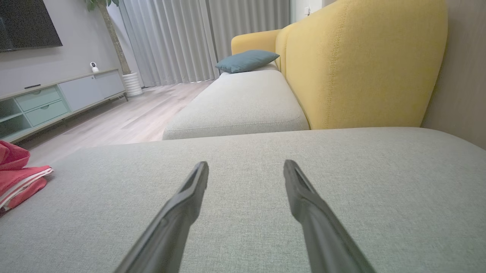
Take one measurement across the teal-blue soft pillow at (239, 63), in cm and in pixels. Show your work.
True size ≈ 52.2 cm
Edges: (220, 69), (275, 53)
Size in pixels = √((275 − 220)² + (69 − 53)²) = 57 px
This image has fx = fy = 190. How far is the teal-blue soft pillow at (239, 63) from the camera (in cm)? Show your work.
Depth = focal length × true size ÷ size in pixels = 190 × 52.2 ÷ 57 = 174.0 cm
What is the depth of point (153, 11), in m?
3.23
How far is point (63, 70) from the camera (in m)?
2.27
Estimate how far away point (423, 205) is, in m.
0.23
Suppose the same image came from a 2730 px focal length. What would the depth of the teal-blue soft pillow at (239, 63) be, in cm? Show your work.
Depth = focal length × true size ÷ size in pixels = 2730 × 52.2 ÷ 57 = 2500.1 cm
